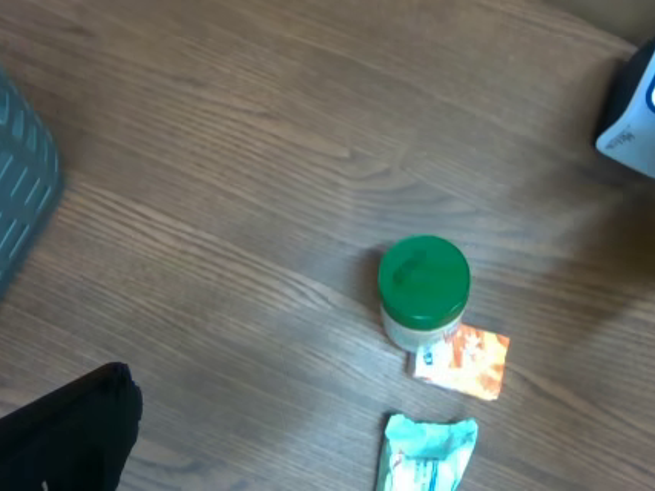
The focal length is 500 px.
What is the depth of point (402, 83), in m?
0.486
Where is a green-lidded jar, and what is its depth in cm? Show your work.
Location: (424, 273)
Opposite edges: (424, 235), (424, 344)
Size in the image = 344 - 235 = 109 px
True size ≈ 8.1 cm
Depth = focal length · true size / size in the image = 500 · 8.1 / 109 = 37.2 cm
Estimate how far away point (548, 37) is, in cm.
52.9
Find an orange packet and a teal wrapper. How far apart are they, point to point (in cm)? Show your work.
Orange packet: at (457, 362), depth ≈ 40.5 cm
Teal wrapper: at (427, 451), depth ≈ 38.7 cm
Gap across the image ≈ 7.0 cm
Depth gap = 40.5 - 38.7 = 1.8 cm
Distance = √(gap across the image² + depth gap²) = √(7.0² + 1.8²) = 7.2 cm
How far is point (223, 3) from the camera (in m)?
0.473
